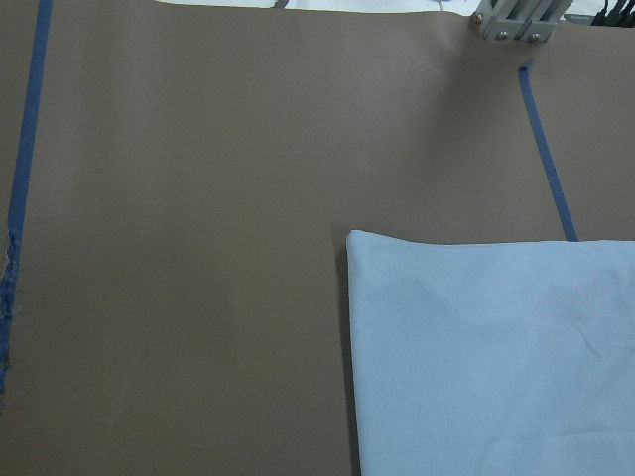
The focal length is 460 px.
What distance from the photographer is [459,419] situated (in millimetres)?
294

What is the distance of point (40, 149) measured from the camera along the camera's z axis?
0.320m

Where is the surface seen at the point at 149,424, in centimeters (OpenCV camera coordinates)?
(-9.8, 10.8, 26.9)

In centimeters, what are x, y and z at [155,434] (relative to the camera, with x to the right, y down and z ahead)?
(-9.5, 11.3, 26.8)

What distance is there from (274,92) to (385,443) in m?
0.268

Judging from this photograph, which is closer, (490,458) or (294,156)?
(490,458)

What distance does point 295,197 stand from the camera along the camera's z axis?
337 millimetres

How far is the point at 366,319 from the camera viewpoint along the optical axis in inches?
12.12

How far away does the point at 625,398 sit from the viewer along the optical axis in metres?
0.316

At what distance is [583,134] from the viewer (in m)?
0.401

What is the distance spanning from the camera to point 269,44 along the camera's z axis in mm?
384

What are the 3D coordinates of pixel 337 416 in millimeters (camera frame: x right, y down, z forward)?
(12, 109, 287)

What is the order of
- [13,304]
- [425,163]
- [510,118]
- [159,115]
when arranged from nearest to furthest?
[13,304]
[159,115]
[425,163]
[510,118]

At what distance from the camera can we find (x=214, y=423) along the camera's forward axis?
0.901 feet

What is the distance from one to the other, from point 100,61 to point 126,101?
4.1 cm

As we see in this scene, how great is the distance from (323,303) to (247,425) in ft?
0.295

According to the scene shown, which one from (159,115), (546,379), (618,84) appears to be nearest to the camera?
(546,379)

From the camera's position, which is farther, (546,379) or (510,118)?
(510,118)

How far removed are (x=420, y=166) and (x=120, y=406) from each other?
268 mm

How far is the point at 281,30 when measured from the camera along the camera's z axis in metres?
0.391

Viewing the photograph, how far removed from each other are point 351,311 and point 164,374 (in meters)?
0.124

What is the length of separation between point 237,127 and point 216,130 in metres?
0.016

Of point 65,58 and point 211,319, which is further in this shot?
point 65,58
